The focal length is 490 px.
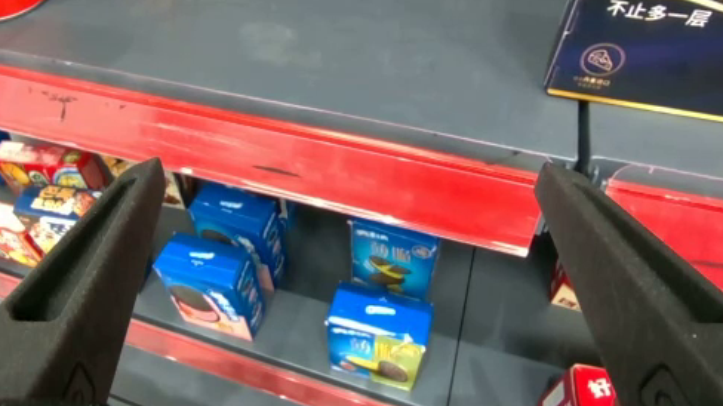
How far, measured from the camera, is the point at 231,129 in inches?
10.24

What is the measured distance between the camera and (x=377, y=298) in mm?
517

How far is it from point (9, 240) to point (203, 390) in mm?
325

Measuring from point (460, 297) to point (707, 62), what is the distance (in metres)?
0.45

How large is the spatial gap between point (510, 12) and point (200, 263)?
391mm

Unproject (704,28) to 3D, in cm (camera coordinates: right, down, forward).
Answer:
(16.1, -8.3, 23.8)

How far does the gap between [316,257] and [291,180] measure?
398 mm

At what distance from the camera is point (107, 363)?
84 millimetres

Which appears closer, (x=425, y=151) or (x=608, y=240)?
(x=608, y=240)

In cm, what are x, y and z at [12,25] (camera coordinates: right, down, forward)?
(-23.9, -12.1, 30.5)

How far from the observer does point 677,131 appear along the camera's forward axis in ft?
0.83

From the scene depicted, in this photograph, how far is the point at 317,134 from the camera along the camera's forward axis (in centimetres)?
25.3

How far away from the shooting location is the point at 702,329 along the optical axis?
0.08 meters

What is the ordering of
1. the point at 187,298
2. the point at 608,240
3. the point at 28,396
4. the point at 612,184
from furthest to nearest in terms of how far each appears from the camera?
the point at 187,298, the point at 612,184, the point at 608,240, the point at 28,396

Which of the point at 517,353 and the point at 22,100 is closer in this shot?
the point at 22,100

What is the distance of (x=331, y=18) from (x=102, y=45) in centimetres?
14.8

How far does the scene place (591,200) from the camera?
11.0 centimetres

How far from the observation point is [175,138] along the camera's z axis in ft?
0.90

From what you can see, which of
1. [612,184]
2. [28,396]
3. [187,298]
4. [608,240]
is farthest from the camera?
[187,298]

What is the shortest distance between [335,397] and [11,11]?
0.49 meters

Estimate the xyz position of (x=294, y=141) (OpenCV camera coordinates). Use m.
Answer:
(-0.036, -0.033, 0.255)

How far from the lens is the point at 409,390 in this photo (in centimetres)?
56.9
